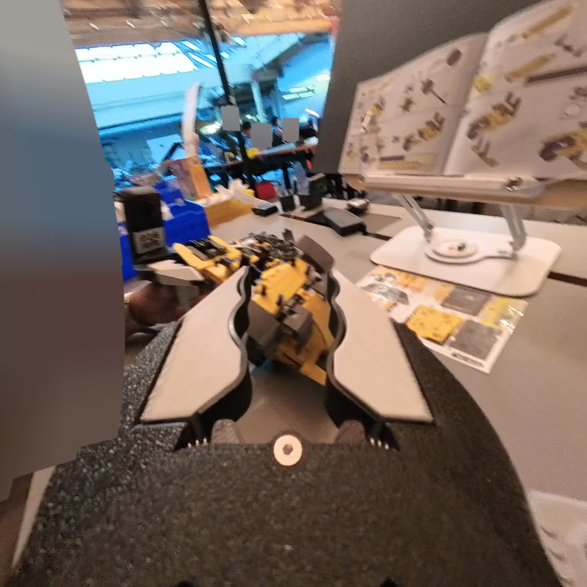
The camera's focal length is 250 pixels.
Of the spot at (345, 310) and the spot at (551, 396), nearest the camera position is the spot at (345, 310).
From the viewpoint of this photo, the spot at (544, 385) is 20.9 centimeters away.
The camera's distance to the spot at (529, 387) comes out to 21.0 centimeters.
